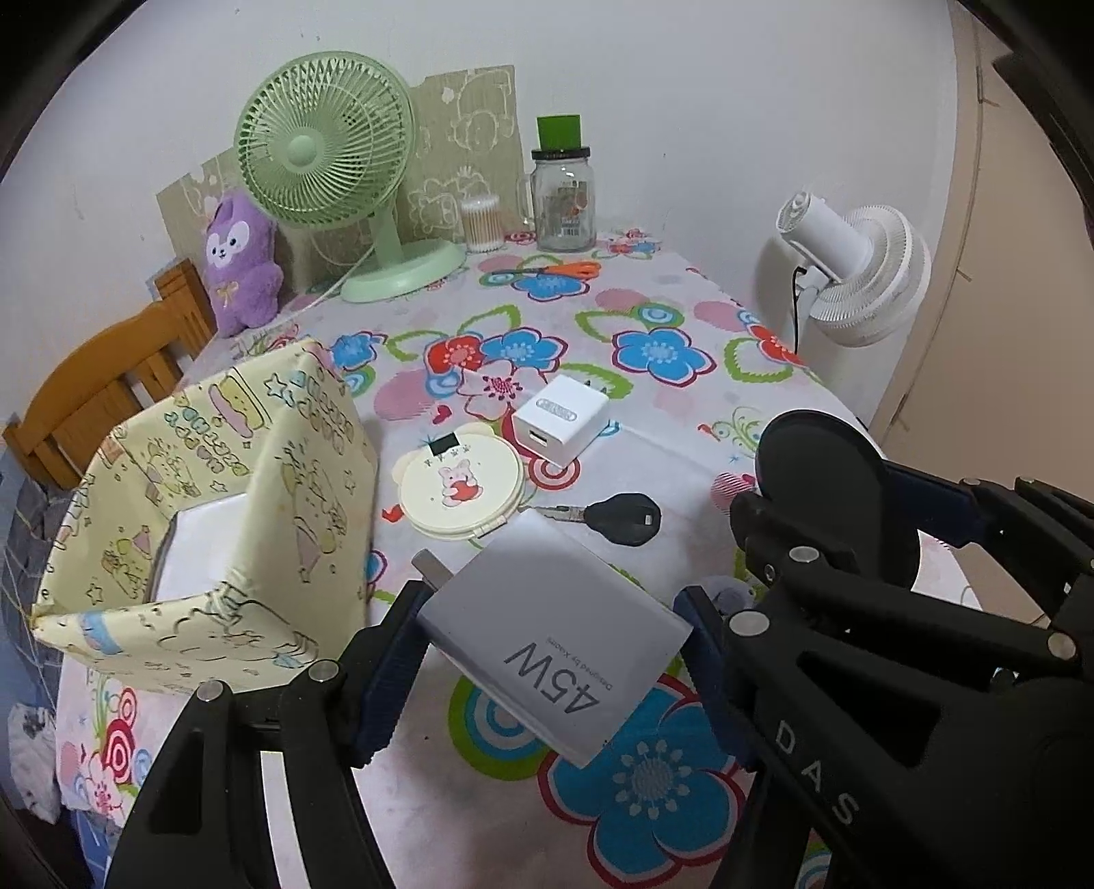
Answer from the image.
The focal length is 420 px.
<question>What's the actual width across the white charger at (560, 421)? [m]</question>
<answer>Roughly 0.053 metres.</answer>
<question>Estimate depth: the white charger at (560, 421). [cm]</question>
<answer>I'd say 23.4 centimetres.</answer>
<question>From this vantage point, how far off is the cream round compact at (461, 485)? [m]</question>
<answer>That's 0.229 metres.</answer>
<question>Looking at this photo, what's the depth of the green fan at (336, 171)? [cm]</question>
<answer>The green fan at (336, 171) sits about 29.0 centimetres away.</answer>
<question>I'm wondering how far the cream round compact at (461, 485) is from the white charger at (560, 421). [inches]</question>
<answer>It comes to 2.6 inches.</answer>
